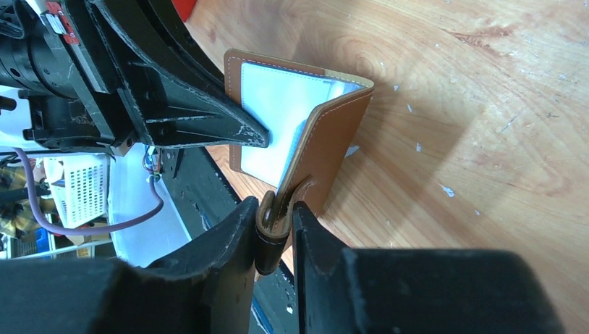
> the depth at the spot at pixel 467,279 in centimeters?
3.3 centimetres.
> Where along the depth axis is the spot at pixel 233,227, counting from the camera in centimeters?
10.2 centimetres.
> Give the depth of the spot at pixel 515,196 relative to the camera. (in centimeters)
13.3 centimetres.
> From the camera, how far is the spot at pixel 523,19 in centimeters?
12.5 centimetres.
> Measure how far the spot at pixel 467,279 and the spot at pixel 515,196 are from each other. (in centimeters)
12.5 centimetres.
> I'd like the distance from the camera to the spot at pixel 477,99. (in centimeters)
14.0 centimetres.
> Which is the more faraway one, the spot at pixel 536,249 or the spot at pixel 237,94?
The spot at pixel 237,94.
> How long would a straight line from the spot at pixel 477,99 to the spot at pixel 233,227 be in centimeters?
12.0 centimetres.
